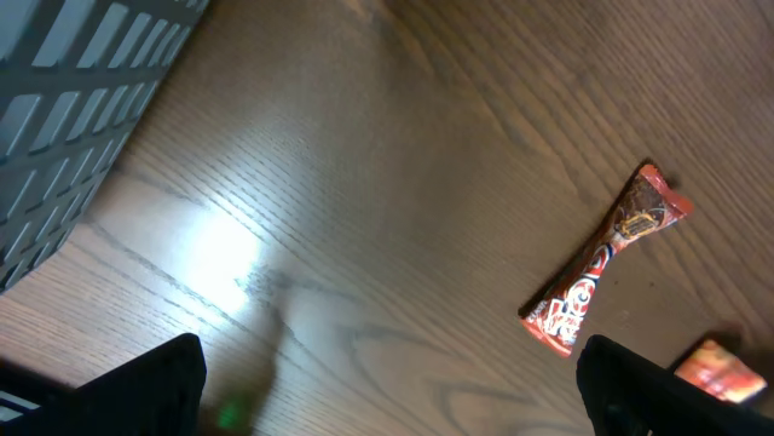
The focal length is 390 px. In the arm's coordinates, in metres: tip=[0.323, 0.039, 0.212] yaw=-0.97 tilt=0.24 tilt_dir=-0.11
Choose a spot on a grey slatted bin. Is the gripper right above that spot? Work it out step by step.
Grey slatted bin: at (90, 50)
Where the gripper would land: (344, 184)
Error right in the picture ≈ -0.103 m
Error up in the picture ≈ 0.078 m
Picture right, in the arm's axes = (cos(yaw), sin(yaw)) = (cos(-0.97), sin(-0.97)) = (0.565, -0.825)
Picture up, in the arm's axes = (-sin(yaw), cos(yaw)) = (0.825, 0.565)
Move = error right * picture right + error up * picture up = -0.103 * (0.565, -0.825) + 0.078 * (0.825, 0.565) = (0.006, 0.129) m
New position = tip + move = (0.323, 0.039) + (0.006, 0.129) = (0.329, 0.168) m
Distance to move = sqrt(0.006^2 + 0.129^2) = 0.129 m
Lined up (within 0.02 m)? 0.129 >= 0.02, so no
